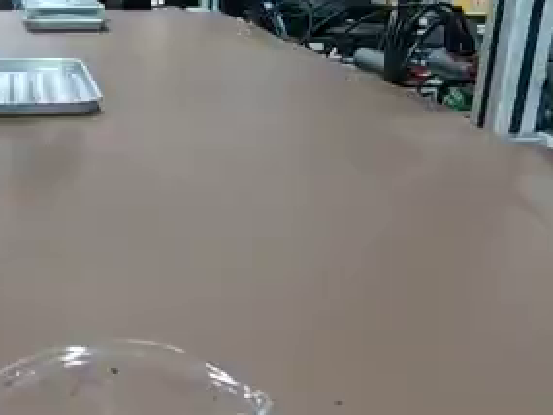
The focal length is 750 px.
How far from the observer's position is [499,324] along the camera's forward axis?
0.344 m

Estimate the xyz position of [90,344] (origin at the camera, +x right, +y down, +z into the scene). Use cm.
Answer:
(-7.4, 5.5, 29.1)

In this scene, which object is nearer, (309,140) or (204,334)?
(204,334)

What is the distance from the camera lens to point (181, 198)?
47.4 centimetres

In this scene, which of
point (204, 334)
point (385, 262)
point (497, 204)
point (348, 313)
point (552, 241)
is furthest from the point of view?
point (497, 204)

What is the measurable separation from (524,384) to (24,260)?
23.3cm

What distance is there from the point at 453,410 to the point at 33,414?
167mm

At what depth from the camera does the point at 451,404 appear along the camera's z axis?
0.919 feet

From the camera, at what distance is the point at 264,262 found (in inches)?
15.22

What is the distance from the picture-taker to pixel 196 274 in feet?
1.203

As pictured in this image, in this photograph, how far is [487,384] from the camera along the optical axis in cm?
29.5

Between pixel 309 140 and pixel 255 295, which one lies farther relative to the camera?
pixel 309 140

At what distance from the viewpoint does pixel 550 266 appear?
41.4cm

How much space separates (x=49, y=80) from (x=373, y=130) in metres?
0.353

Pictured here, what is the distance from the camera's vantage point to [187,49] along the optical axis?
1130 mm

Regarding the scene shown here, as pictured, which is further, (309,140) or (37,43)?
(37,43)

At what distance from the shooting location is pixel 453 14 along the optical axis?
1033 millimetres

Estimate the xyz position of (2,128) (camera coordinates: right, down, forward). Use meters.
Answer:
(-0.231, -0.067, 0.611)

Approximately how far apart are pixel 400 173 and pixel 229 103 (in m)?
0.252

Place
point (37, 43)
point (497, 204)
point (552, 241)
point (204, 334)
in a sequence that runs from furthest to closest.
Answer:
1. point (37, 43)
2. point (497, 204)
3. point (552, 241)
4. point (204, 334)

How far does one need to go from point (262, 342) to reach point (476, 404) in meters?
0.084

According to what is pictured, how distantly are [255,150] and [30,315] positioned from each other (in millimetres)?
307

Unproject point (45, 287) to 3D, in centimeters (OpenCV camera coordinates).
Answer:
(-10.8, 3.8, 33.8)
